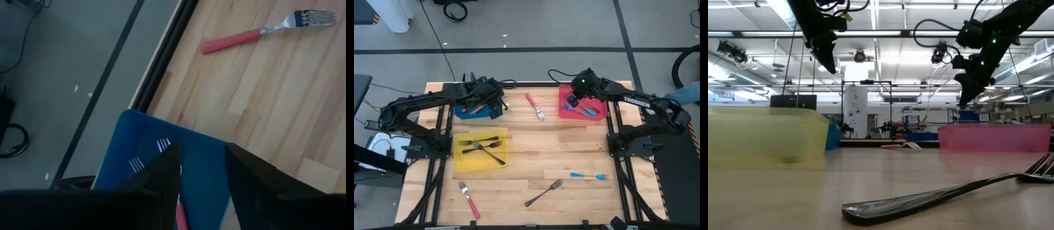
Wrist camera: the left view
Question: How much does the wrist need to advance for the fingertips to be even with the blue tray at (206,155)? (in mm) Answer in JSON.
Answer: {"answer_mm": 181}

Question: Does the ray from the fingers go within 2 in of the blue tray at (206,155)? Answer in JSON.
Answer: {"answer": false}

